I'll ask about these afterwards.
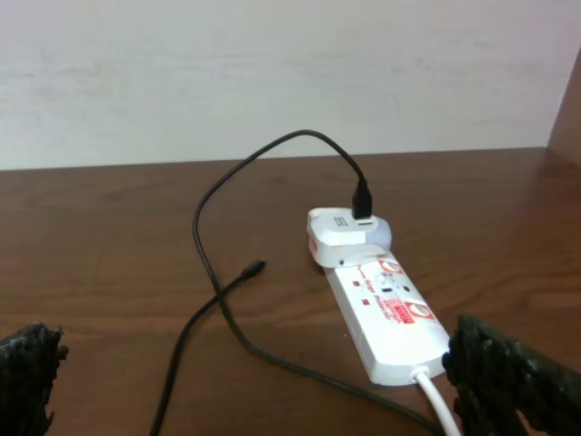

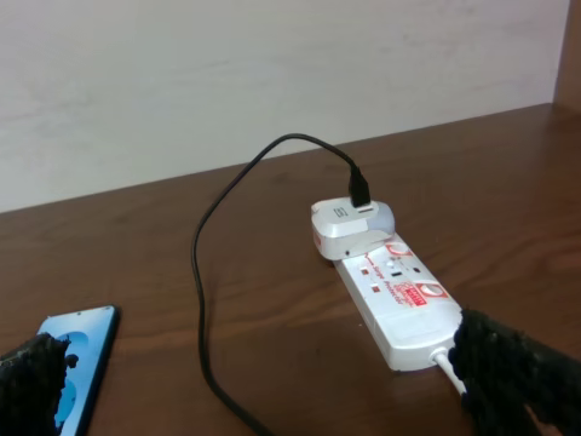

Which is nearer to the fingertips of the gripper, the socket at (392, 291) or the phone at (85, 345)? socket
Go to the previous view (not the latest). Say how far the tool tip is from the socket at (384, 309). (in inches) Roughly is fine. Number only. 9
